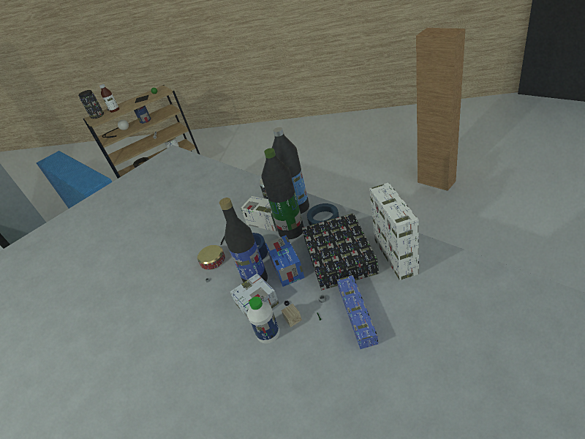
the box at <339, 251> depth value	3.8 feet
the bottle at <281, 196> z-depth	4.0 feet
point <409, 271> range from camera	3.6 feet
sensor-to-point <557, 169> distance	7.5 feet
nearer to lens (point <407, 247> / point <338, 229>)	point <407, 247>
